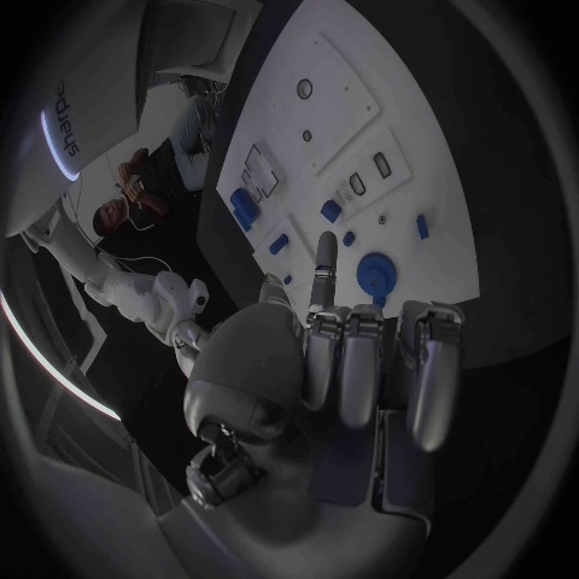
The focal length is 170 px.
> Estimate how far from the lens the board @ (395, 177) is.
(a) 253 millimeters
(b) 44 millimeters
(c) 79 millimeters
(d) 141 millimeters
d
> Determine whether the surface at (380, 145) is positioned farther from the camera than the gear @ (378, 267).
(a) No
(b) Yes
a
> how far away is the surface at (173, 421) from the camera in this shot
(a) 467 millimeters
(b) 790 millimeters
b
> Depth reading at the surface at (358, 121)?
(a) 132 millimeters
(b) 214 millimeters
a
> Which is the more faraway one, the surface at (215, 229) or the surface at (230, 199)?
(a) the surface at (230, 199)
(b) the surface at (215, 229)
b
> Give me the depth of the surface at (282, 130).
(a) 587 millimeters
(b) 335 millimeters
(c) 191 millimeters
c
